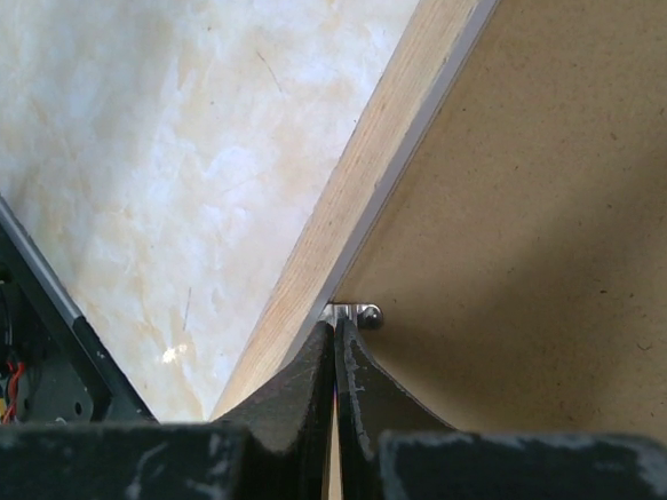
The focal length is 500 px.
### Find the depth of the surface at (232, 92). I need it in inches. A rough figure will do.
Maybe 8 inches.

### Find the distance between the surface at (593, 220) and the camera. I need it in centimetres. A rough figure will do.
11 centimetres from the camera.

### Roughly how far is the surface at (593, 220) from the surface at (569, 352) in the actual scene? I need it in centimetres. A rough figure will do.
The distance is about 3 centimetres.

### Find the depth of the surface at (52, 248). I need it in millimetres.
278 millimetres, roughly.

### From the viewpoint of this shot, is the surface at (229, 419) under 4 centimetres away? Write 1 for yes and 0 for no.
0

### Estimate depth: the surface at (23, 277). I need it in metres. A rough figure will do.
About 0.28 metres.

